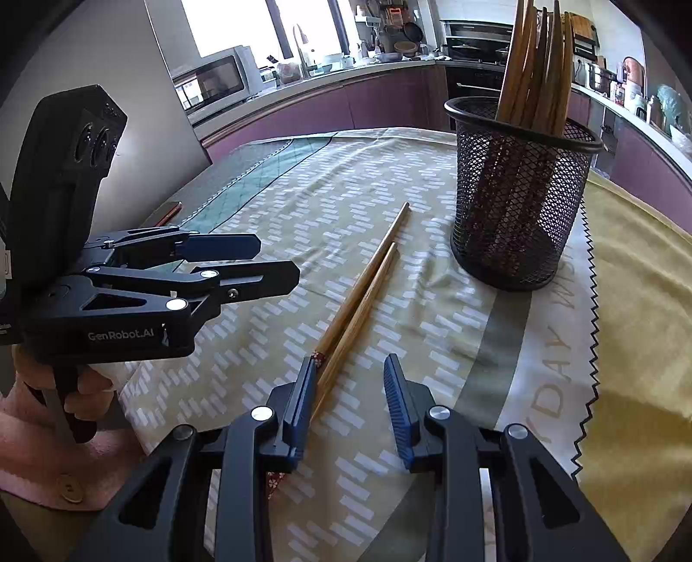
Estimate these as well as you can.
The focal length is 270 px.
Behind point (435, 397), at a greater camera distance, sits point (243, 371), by 1.2 in.
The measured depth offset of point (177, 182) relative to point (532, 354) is 15.0 in.
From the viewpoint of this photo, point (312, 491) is 3.8 in away.
